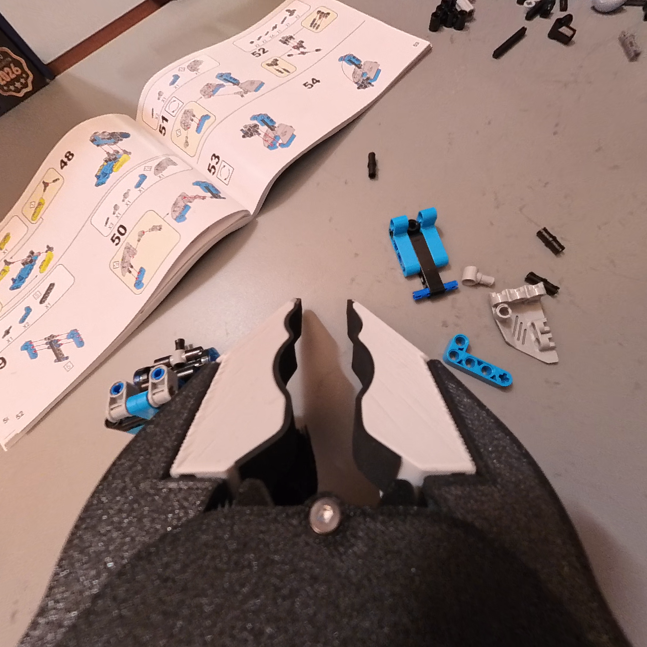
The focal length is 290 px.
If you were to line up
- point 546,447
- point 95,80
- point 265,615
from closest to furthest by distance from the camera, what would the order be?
point 265,615 → point 546,447 → point 95,80

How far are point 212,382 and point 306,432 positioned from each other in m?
0.073

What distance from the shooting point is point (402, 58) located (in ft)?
0.678

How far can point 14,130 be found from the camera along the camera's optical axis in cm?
22.8

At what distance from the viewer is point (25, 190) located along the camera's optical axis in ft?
0.635

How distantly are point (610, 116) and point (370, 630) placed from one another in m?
0.282

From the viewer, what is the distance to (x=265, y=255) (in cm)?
17.5

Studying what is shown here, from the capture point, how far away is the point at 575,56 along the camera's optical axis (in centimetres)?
19.6

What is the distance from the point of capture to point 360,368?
0.107 metres

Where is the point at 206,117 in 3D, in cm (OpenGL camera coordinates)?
(-7.7, 13.4, -19.2)

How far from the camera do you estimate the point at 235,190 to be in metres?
0.185

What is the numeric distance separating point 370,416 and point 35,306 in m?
0.214

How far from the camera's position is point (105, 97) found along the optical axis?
23.0 cm

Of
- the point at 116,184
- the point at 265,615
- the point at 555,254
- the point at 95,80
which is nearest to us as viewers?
the point at 265,615

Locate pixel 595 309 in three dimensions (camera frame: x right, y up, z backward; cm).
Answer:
(14.1, 0.7, -14.6)

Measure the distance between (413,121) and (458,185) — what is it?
58 mm

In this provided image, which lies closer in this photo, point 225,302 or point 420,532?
point 420,532

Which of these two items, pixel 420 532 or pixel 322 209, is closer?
pixel 420 532

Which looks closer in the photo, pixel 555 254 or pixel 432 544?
pixel 432 544

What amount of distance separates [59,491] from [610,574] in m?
0.255

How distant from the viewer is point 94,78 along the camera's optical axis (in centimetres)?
23.8

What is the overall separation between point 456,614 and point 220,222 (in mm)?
183

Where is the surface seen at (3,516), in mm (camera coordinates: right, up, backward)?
(-161, -98, -145)
